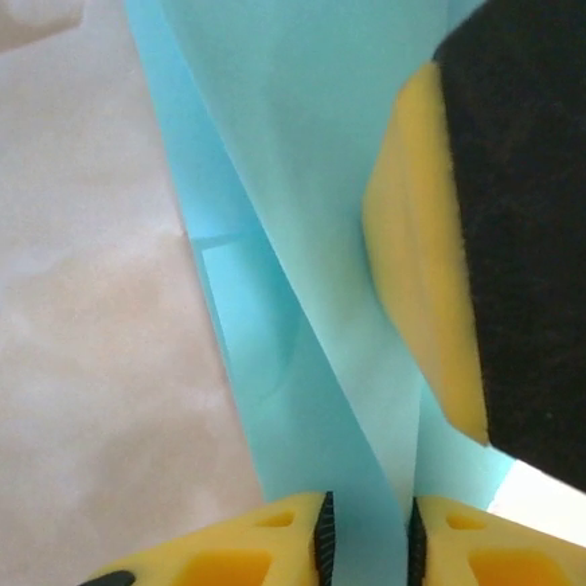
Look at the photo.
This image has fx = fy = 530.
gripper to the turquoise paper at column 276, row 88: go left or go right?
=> left
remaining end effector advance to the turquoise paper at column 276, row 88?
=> 3 centimeters
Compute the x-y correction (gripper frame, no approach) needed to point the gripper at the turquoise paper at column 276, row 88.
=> left: 2 centimeters, then up: 7 centimeters
